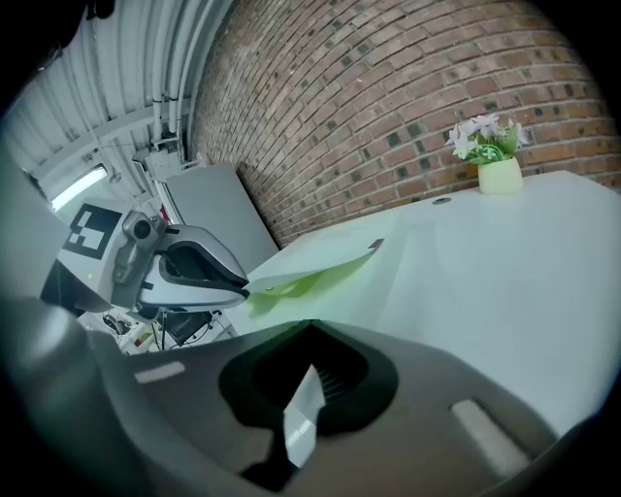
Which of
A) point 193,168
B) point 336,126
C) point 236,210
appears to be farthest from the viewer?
point 193,168

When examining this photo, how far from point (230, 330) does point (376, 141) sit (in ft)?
7.964

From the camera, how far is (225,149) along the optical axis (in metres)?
0.998

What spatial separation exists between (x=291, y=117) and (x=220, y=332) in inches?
100.95

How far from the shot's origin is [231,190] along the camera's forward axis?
0.934 m

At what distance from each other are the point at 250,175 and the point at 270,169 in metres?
0.248

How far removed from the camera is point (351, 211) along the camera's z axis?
2.145 ft

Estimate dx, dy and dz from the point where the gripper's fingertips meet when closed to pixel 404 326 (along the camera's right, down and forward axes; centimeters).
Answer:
(11.1, 3.4, 2.7)

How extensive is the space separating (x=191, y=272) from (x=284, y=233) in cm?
96.8

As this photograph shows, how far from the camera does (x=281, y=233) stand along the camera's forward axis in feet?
3.692

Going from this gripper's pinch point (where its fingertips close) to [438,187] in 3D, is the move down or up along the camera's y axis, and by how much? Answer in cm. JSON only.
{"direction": "up", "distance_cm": 25.4}

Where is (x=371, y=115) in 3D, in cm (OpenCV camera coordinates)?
(21.3, -45.6, 38.5)

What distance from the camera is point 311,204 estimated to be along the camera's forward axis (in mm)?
782

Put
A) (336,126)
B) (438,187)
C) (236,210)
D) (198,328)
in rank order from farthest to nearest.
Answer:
1. (198,328)
2. (236,210)
3. (336,126)
4. (438,187)

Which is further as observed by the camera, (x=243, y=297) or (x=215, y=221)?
(x=215, y=221)

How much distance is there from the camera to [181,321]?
1.239m

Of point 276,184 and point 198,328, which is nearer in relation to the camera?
point 276,184

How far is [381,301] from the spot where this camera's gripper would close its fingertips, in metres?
0.130

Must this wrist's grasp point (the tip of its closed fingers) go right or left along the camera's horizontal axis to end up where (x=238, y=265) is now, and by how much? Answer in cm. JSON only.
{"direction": "left", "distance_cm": 6.4}

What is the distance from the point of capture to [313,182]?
69.7 cm

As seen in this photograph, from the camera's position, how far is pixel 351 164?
534 mm

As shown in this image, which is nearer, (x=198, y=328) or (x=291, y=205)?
(x=291, y=205)

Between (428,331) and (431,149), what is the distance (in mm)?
526

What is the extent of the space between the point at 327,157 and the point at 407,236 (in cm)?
48.7

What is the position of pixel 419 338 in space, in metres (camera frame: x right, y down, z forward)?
(0.109, 0.090, 0.112)

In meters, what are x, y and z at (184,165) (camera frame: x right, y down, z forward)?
(-1.287, -0.847, 1.121)

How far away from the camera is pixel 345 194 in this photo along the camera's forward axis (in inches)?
24.66
